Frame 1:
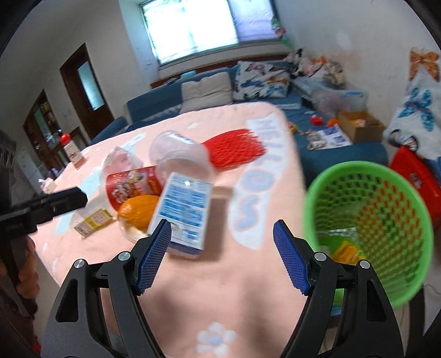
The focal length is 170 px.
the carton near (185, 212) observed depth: 8.0 inches
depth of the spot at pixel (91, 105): 90.1 inches
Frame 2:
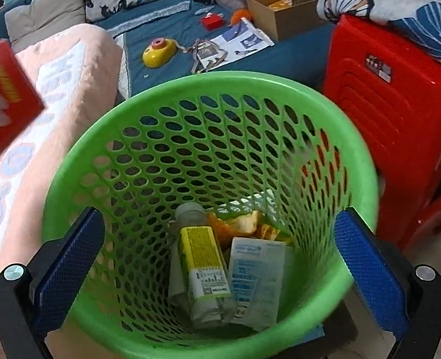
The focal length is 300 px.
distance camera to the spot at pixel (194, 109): 12.5 inches
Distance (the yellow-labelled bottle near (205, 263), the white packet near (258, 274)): 2.8 inches
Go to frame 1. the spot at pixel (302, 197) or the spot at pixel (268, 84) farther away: the spot at pixel (268, 84)
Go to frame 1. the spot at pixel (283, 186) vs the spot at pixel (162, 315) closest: the spot at pixel (162, 315)
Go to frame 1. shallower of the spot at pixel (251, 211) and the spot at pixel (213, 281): the spot at pixel (213, 281)
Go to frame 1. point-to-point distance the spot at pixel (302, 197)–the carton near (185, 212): 6.7 inches
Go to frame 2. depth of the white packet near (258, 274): 13.2 inches
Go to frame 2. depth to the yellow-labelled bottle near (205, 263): 11.9 inches
